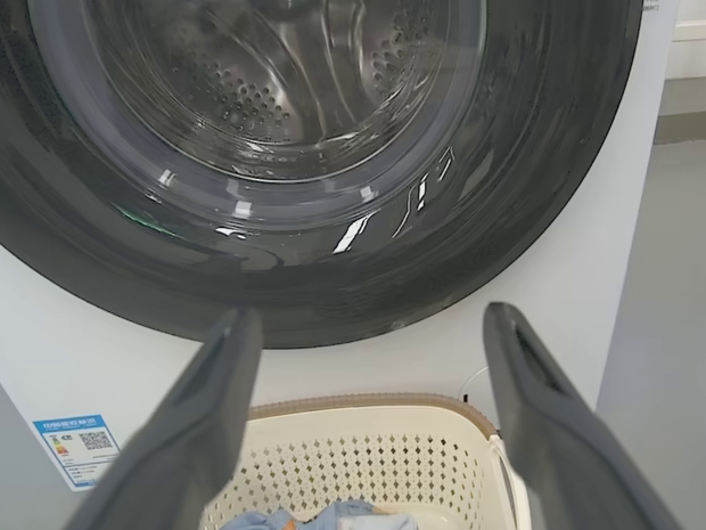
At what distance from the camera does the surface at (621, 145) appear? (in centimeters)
42.8 cm
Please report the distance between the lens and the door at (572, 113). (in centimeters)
36.6 cm
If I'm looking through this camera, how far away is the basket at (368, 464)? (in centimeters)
56.7 cm
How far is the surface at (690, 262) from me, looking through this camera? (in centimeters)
86.2 cm
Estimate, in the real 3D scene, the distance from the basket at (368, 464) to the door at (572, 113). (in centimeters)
38.2 cm
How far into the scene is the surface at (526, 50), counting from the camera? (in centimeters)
35.6 cm
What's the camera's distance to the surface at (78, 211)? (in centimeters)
40.9 cm
